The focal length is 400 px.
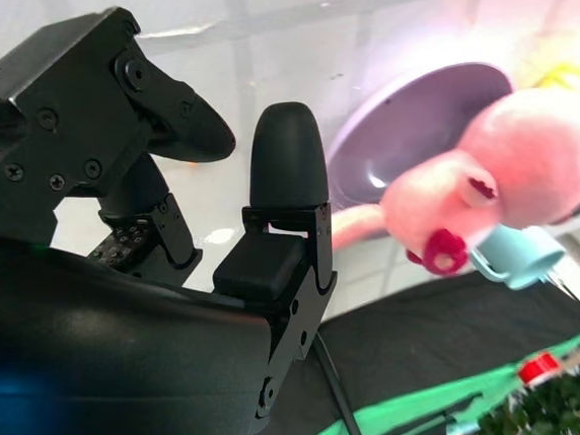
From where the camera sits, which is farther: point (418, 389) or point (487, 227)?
point (418, 389)

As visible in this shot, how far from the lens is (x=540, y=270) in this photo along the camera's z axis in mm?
481

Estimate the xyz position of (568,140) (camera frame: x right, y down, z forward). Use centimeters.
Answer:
(18.3, -5.1, 26.5)

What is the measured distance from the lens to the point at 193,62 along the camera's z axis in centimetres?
24.7

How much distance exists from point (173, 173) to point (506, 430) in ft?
11.422

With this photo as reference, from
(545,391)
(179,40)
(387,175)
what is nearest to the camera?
(179,40)

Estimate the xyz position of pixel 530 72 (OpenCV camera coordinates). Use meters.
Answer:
(0.226, -0.136, 0.381)

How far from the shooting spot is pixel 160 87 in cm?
9.0

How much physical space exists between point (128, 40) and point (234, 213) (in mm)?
282

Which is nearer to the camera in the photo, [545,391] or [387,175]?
[387,175]

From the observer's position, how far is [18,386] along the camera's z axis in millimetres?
50

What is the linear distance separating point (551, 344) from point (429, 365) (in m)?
0.286

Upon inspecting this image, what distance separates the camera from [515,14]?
326mm

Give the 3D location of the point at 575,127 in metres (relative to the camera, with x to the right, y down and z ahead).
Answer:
(0.187, -0.059, 0.265)

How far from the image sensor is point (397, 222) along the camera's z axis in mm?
322

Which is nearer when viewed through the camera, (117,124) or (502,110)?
(117,124)

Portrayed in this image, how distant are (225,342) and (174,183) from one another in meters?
0.251

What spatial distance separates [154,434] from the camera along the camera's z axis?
0.063 m

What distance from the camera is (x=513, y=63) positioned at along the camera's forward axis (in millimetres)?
365

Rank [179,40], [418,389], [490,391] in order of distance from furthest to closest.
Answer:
[490,391]
[418,389]
[179,40]

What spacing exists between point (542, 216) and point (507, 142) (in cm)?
6.4

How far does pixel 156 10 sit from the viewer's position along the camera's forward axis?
8.58 inches

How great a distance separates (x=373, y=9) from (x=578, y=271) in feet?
4.137
